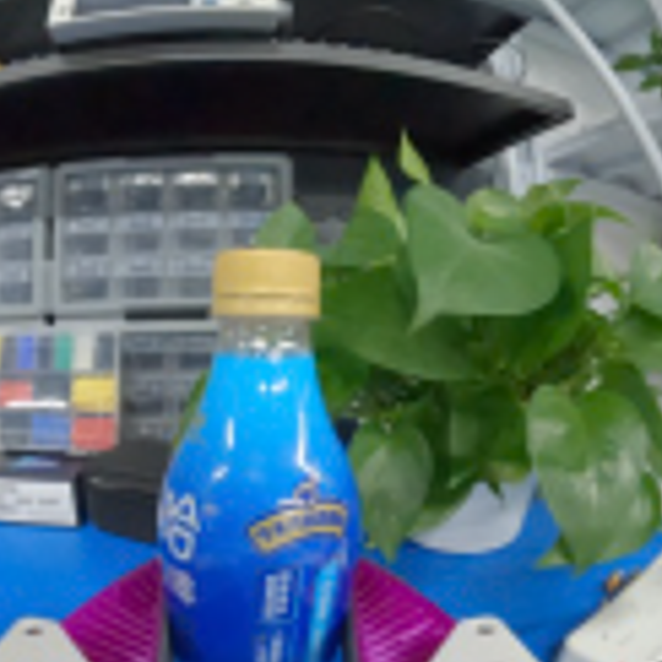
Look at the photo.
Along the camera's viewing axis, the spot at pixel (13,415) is 42 centimeters out.
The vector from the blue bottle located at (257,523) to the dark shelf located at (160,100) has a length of 50 centimeters.
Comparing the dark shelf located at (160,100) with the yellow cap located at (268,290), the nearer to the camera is the yellow cap.
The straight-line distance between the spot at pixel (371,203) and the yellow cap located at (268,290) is 30 centimeters.
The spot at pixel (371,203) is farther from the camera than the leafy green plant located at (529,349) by 15 centimeters.
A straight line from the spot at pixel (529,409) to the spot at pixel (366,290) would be 9 centimeters long.
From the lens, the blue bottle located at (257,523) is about 9 centimeters away.
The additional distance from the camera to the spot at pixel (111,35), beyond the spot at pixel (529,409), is 15 centimeters.
